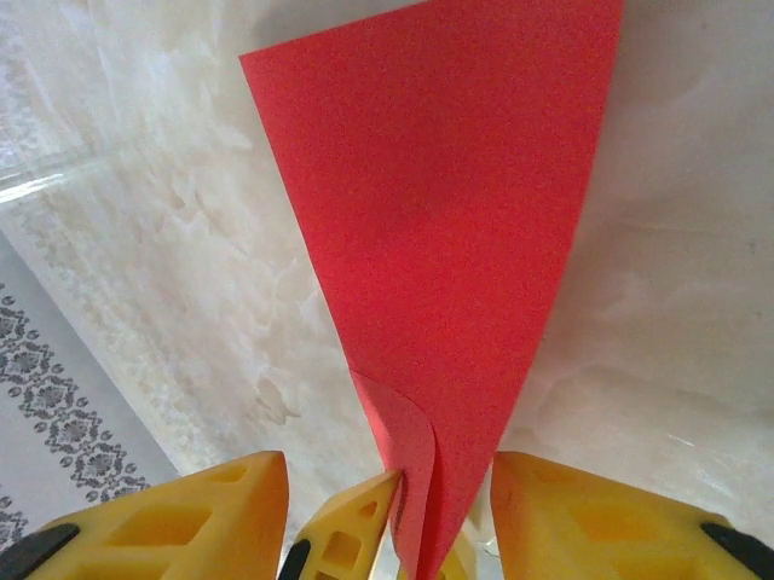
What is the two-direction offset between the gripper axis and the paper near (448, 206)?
Right: 0.012m, up: 0.046m.
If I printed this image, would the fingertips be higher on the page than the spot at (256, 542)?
Yes.
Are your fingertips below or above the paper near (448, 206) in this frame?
Below.
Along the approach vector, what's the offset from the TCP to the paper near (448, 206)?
Approx. 0.030m.
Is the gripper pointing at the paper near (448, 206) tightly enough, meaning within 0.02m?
No.
